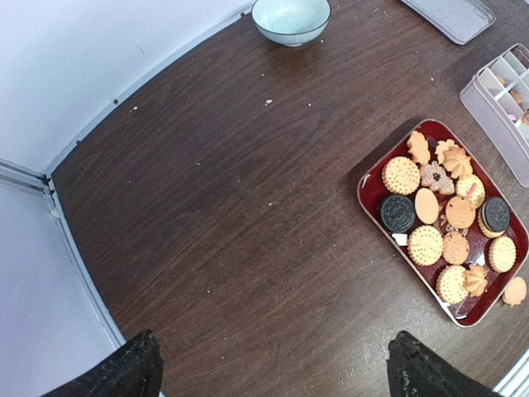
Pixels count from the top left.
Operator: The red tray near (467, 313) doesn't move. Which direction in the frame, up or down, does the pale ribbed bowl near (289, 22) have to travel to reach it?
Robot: down
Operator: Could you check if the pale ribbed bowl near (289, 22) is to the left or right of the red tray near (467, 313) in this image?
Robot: left
